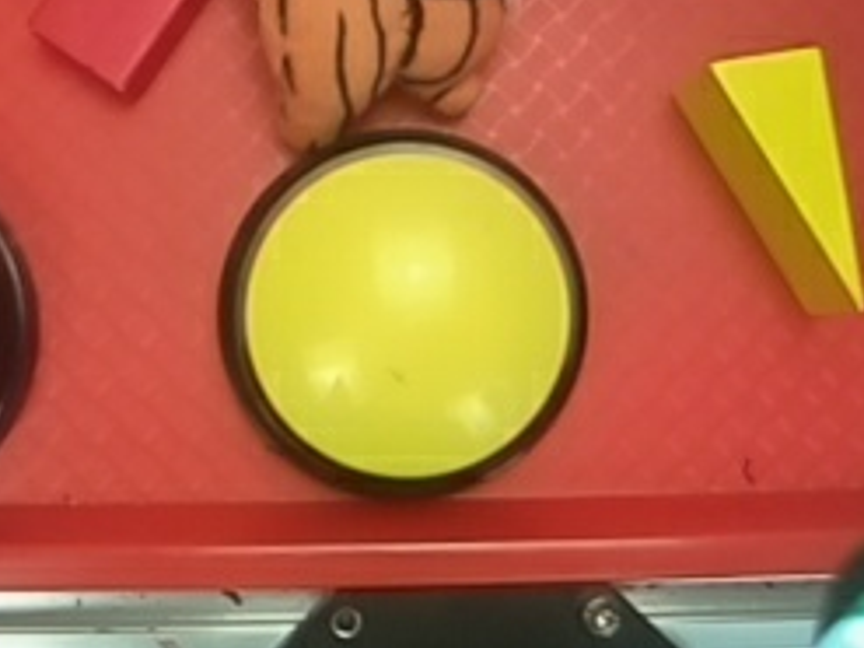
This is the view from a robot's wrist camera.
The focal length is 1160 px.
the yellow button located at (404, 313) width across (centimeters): 7.9
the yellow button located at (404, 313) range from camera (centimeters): 24.7
